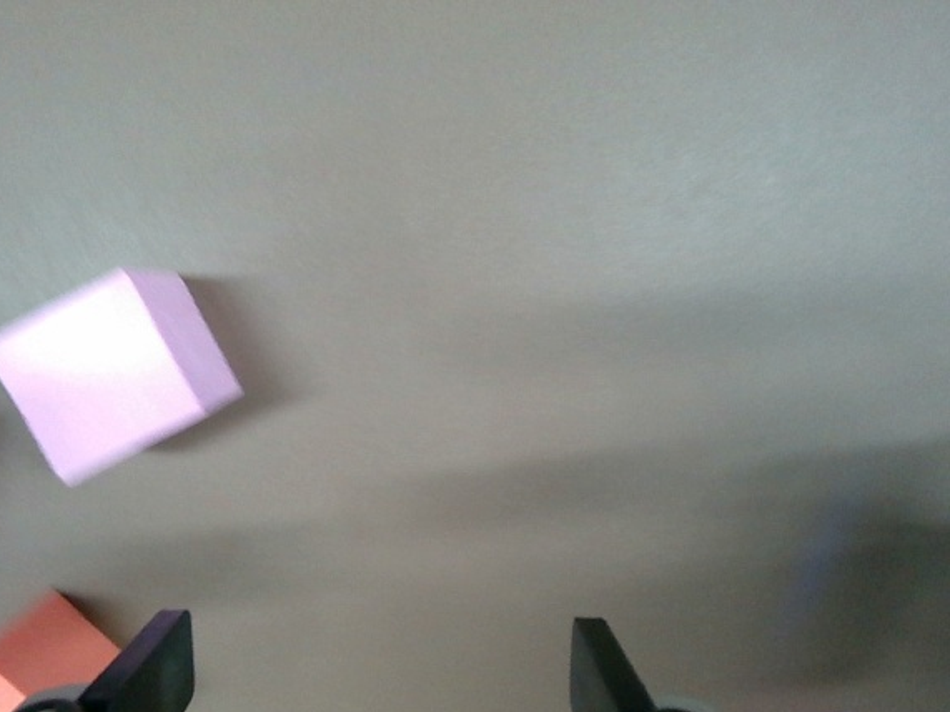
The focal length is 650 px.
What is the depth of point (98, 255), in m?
0.289
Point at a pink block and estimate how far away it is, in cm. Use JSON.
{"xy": [112, 366], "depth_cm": 23.8}
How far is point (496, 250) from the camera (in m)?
0.296
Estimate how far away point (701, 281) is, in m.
0.302
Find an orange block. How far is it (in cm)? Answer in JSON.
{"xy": [49, 647], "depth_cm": 28.7}
